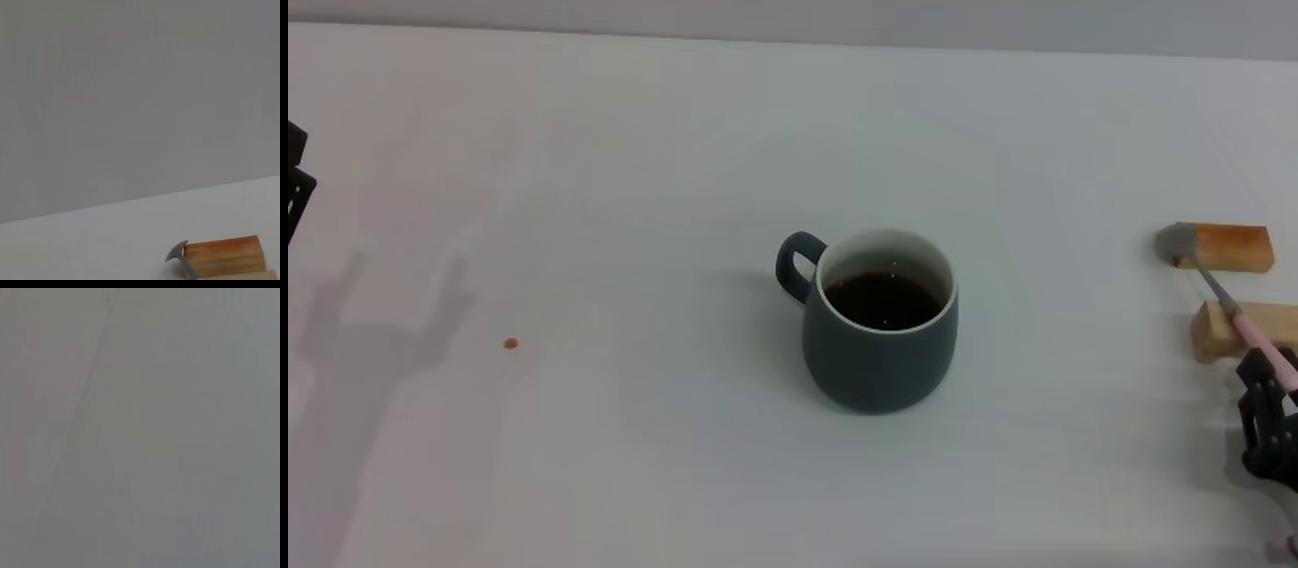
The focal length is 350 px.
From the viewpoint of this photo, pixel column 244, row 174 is 44.7cm away.
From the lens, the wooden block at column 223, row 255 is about 27.0cm away.
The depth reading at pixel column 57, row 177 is 46.8cm.
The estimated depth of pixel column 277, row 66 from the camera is 40.7cm.
